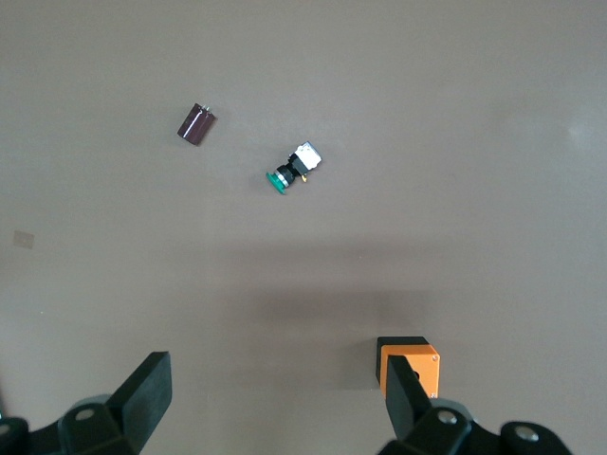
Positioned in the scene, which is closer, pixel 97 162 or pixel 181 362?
pixel 97 162

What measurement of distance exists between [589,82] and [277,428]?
2.339 ft

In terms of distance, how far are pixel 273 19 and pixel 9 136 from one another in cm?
41.7

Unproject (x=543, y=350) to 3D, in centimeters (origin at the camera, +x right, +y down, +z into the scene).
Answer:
(38.3, 19.5, 58.5)

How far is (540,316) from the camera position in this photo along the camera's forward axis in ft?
1.89

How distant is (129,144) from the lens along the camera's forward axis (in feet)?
1.75

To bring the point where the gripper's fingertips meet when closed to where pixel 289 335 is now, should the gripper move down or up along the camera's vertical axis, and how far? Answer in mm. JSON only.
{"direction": "down", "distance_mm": 107}

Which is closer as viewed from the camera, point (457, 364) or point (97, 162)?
point (97, 162)

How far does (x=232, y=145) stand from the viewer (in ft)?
1.76

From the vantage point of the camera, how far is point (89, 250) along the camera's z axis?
0.55m

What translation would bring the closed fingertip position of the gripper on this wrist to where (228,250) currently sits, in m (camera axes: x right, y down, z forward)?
(-0.107, -0.027, 0.392)

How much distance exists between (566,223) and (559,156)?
4.04 inches

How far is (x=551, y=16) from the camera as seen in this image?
1.704 feet

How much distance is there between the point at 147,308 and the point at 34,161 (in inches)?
10.70

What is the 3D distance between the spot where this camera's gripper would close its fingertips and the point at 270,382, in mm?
462

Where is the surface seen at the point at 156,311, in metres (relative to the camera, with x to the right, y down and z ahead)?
(-0.231, 0.128, 0.566)

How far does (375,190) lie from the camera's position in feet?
1.80

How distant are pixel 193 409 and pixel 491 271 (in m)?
0.52

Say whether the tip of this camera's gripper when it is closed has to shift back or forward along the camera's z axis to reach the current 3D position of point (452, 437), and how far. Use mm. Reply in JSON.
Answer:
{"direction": "back", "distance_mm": 68}

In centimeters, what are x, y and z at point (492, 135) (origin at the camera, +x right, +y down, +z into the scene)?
(27.7, -13.9, 54.0)

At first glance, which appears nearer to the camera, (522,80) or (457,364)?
(522,80)

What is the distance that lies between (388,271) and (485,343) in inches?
7.83

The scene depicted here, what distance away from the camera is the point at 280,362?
0.58 metres

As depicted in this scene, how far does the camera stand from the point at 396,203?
55.1cm

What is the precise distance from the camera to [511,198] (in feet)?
1.81
